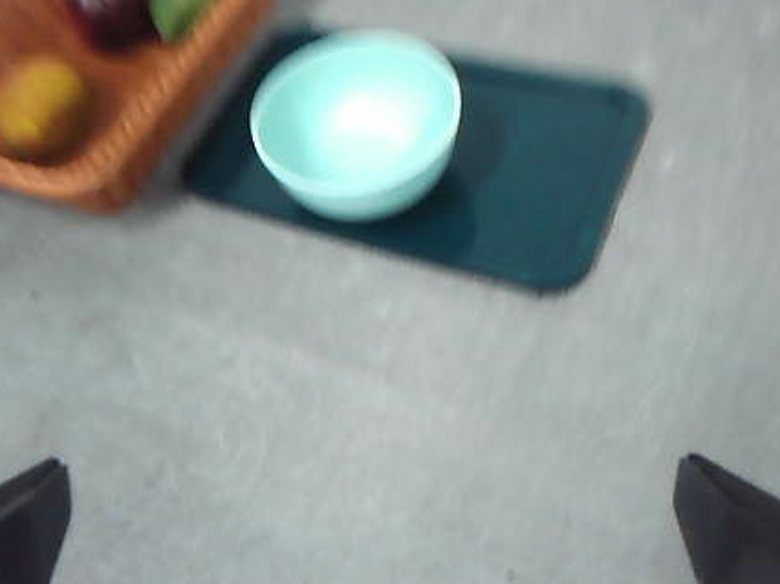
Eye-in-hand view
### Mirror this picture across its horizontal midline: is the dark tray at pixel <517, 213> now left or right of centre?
right

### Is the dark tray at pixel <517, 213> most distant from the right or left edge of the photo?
left

